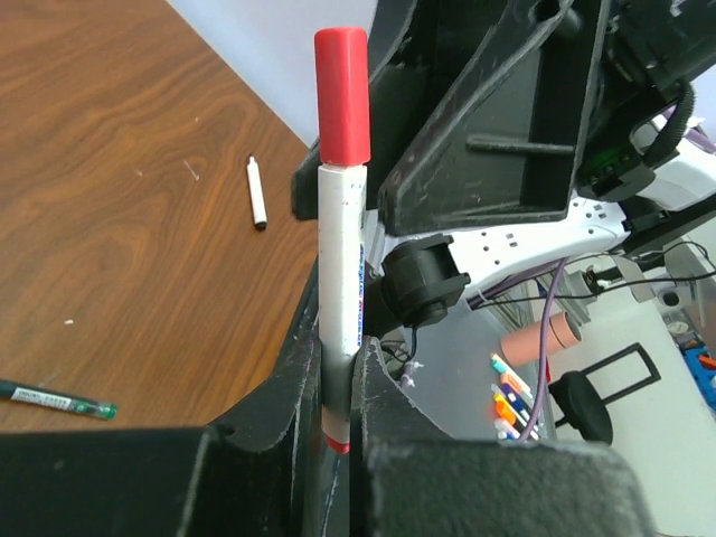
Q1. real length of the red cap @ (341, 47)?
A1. 3.0 cm

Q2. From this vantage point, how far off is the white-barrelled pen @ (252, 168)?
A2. 52.8 cm

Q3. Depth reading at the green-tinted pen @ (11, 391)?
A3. 25.5 cm

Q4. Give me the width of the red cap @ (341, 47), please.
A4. 1.2 cm

